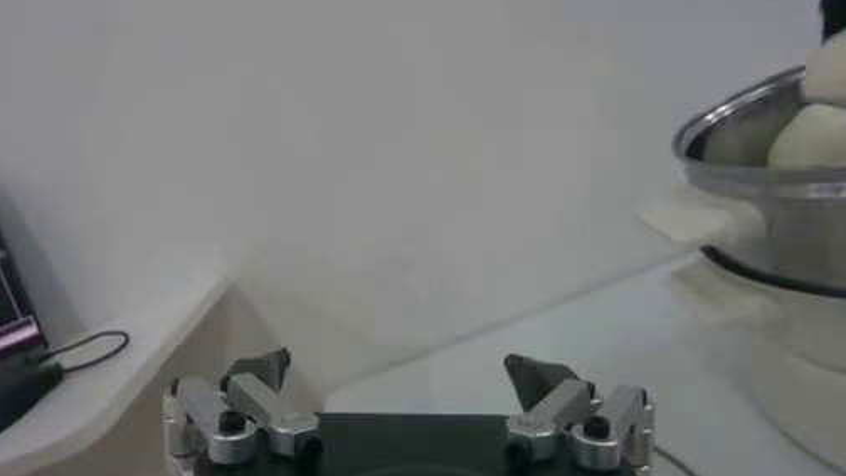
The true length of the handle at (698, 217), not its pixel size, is 7cm.
